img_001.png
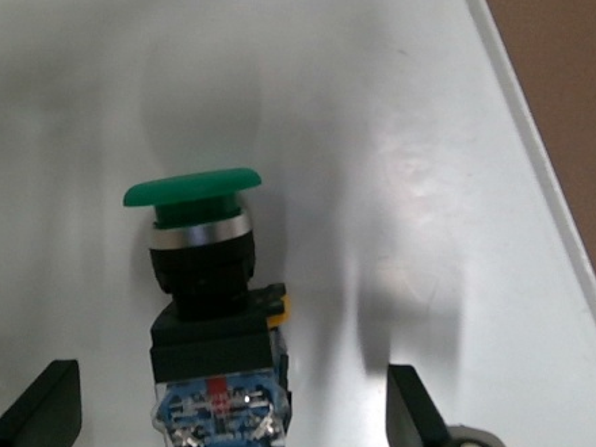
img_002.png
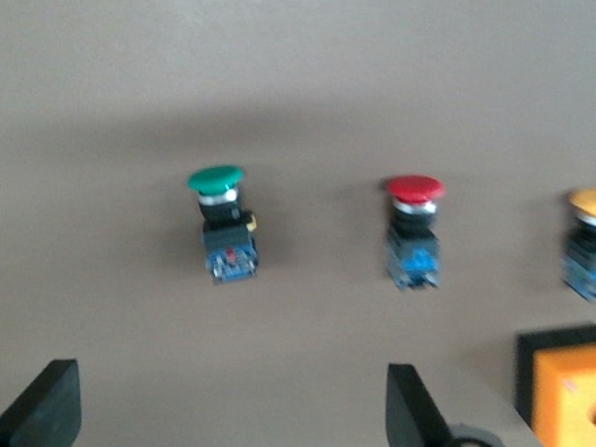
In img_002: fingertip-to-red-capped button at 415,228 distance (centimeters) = 24
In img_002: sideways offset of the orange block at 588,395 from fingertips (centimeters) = 24 right
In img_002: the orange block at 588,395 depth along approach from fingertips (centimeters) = 20
